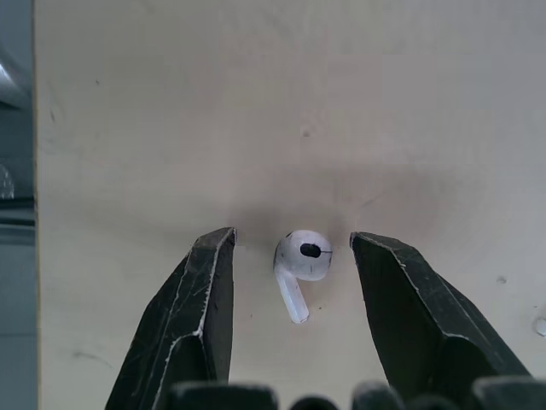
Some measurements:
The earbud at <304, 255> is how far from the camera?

roughly 0.097 meters

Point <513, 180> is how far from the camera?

roughly 0.100 meters

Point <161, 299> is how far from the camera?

roughly 0.064 meters

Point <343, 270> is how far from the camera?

roughly 0.103 meters

